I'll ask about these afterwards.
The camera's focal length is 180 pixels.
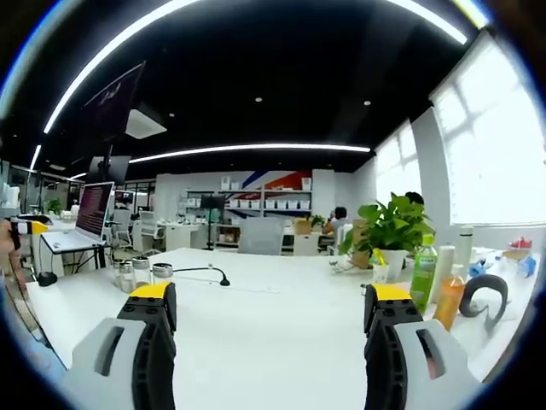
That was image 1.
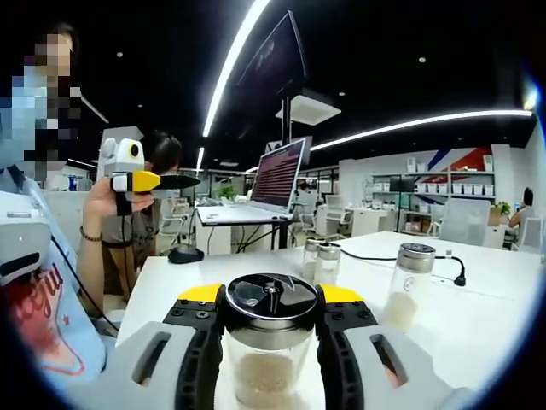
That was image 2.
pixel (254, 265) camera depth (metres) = 0.44
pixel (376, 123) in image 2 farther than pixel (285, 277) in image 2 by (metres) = 3.08
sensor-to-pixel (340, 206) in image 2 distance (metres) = 3.62
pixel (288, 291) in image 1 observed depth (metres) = 0.57
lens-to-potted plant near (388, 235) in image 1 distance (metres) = 0.58
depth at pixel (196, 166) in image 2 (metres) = 4.82
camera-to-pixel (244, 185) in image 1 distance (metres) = 5.55
